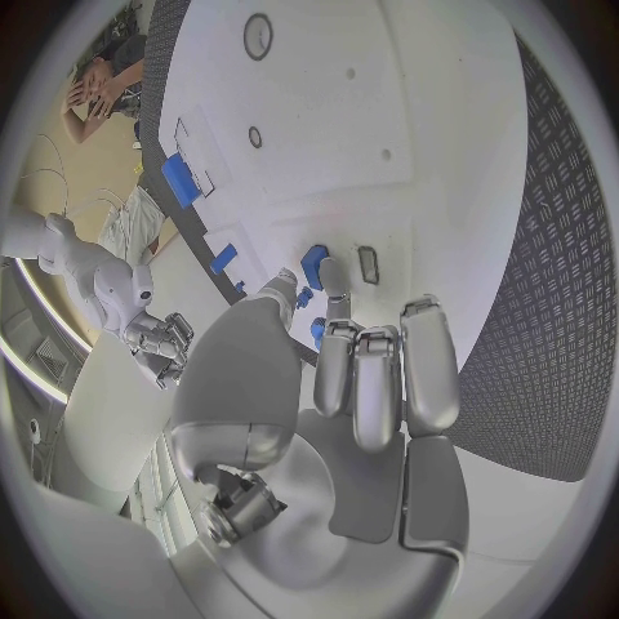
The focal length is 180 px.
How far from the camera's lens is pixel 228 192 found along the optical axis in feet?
0.513

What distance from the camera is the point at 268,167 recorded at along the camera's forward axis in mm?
99

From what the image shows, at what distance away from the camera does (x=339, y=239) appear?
0.106m

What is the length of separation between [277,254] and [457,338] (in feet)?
0.551

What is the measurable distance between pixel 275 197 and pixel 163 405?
1.645 m

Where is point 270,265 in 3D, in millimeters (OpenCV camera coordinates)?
(-50, -45, 201)

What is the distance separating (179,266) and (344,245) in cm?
146.6

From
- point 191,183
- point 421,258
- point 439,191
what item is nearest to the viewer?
point 439,191

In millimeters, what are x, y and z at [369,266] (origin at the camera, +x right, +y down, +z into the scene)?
(36, -23, 104)

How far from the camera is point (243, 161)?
4.40 inches

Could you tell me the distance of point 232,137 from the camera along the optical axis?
0.325 ft

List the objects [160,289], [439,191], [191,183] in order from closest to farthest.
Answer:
1. [439,191]
2. [191,183]
3. [160,289]

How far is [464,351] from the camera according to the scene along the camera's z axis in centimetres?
9.8

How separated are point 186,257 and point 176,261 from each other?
8.6 centimetres

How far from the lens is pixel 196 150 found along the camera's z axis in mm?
112

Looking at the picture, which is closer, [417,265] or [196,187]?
[417,265]

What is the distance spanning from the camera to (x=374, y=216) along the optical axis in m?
0.083

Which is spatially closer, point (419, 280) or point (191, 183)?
point (419, 280)

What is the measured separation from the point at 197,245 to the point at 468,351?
58.3 centimetres

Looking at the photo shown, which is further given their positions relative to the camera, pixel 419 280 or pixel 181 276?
pixel 181 276

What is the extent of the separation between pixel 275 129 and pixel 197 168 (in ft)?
0.363

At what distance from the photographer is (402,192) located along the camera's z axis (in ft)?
0.222

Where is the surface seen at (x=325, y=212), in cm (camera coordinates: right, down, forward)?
(0.8, -5.0, 10.1)
